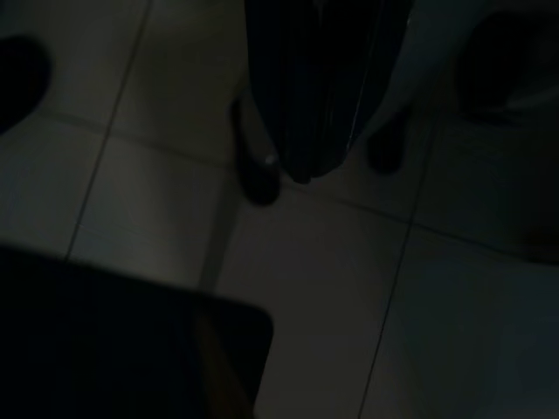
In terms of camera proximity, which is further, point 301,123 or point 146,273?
point 146,273

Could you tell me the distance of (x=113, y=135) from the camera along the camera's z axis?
60.7 cm

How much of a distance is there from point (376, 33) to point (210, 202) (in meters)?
0.577

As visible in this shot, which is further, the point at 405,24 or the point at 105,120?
the point at 105,120

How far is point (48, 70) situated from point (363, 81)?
71.3 cm

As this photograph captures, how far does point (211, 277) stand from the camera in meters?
0.626

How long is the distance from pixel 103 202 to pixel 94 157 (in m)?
0.080

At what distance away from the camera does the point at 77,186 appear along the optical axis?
0.604 meters

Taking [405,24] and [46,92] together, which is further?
[46,92]

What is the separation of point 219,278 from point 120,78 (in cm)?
40.0

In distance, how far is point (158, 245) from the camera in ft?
2.022

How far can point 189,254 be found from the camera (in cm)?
62.2

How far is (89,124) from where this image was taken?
0.604m

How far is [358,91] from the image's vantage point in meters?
0.074

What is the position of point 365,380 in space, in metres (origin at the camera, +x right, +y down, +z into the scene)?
(0.167, 0.314, 0.660)

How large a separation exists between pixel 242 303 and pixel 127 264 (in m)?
0.216

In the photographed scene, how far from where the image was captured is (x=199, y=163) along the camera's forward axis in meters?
0.622

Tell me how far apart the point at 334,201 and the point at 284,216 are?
99 mm

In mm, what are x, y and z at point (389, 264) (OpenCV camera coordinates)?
(212, 92, 658)

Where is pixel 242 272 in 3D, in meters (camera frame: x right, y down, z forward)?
(-0.066, 0.102, 0.631)

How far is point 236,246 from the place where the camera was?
0.629 m
